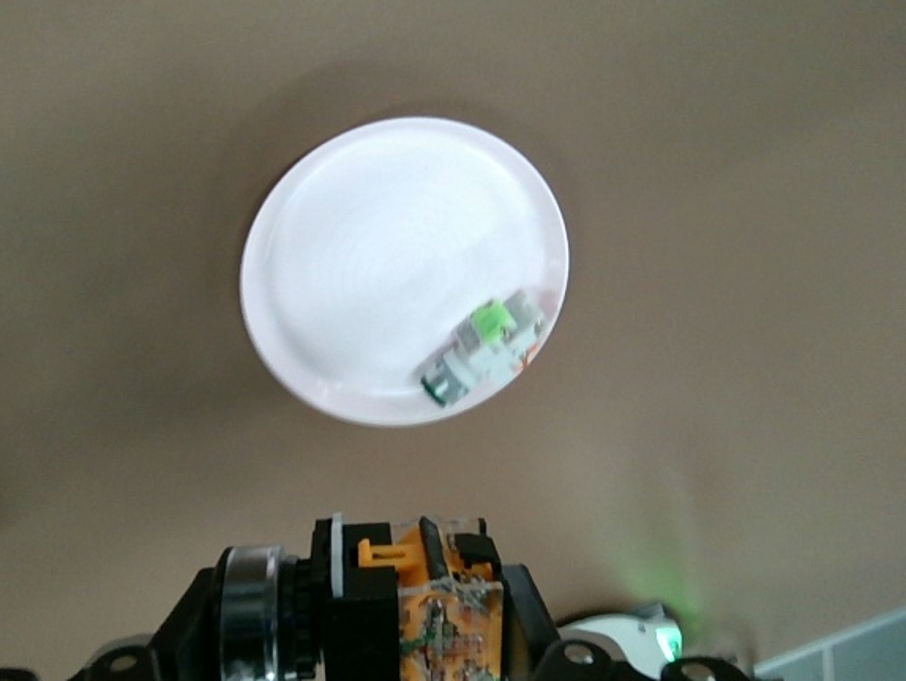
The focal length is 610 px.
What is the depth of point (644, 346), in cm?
41.5
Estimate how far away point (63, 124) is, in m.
0.289
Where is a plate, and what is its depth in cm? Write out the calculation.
Pixel: (409, 221)
Edge pixels: (289, 388), (517, 152)
Span in pixels = √((517 - 289)² + (388 - 152)²) = 328 px
True span ≈ 18.6 cm
Distance = focal length · true span / span in pixels = 610 · 18.6 / 328 = 34.6 cm
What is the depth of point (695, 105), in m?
0.333
